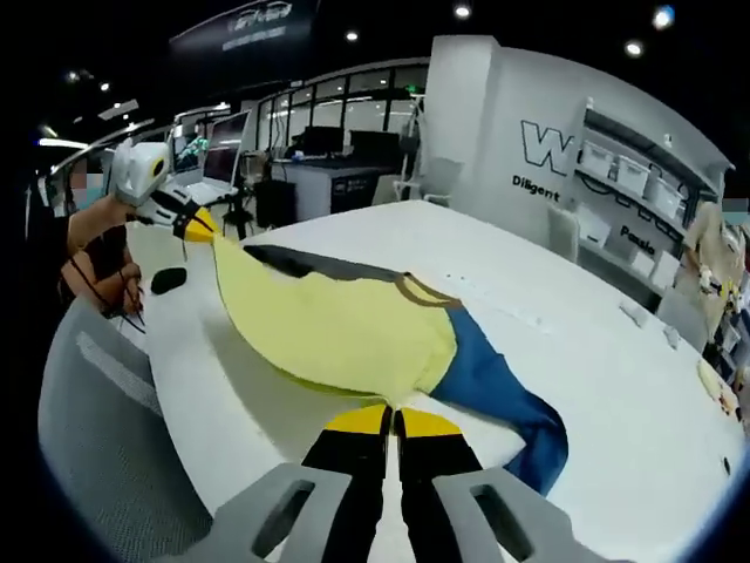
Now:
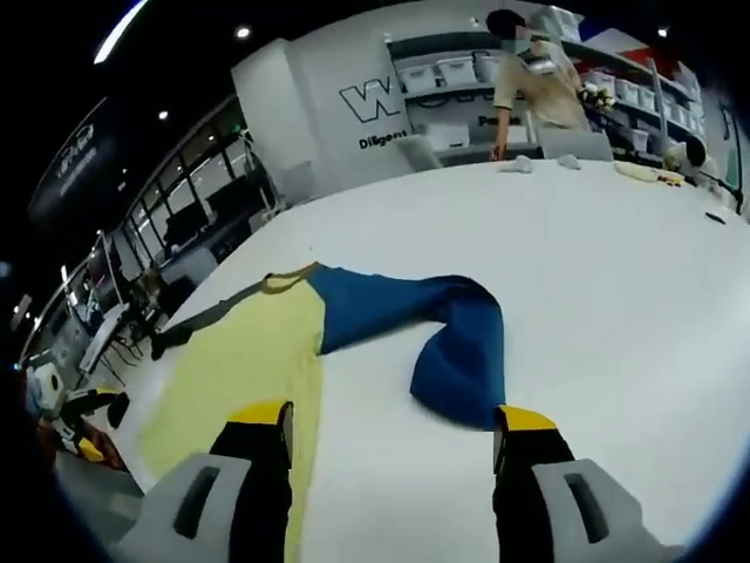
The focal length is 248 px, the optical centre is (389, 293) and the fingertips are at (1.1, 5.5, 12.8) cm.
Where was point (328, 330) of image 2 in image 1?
[446, 378]
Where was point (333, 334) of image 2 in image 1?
[446, 385]
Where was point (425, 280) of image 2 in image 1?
[531, 395]
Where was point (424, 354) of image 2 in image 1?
[509, 465]
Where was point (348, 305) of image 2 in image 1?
[470, 367]
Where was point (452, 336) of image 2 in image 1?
[529, 461]
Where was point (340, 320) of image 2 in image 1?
[461, 381]
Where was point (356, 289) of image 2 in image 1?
[482, 357]
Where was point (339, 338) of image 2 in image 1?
[447, 392]
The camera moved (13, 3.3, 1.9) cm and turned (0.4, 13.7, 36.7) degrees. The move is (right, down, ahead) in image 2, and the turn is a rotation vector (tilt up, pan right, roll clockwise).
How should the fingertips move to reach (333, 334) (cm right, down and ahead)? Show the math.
Same point in image 1: (446, 385)
Lens distortion: too large to triangulate
Depth by eye ≈ 27.7 cm
Right of the camera ≈ -6.4 cm
Down from the camera ≈ 4.7 cm
From the fingertips = (right, down, depth) − fingertips = (-6.4, 4.7, 27.7) − (1.1, 5.5, 12.8) = (-7.5, -0.8, 14.9) cm
Would closing now pinch that exact spot? no
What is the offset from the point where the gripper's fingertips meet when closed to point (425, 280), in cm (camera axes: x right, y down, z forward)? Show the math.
Same point in image 1: (531, 395)
Lens distortion: too large to triangulate
Depth by eye ≈ 31.2 cm
Right of the camera ≈ 4.7 cm
Down from the camera ≈ -1.6 cm
From the fingertips = (right, down, depth) − fingertips = (4.7, -1.6, 31.2) − (1.1, 5.5, 12.8) = (3.6, -7.1, 18.4) cm
Would closing now pinch that exact spot? no
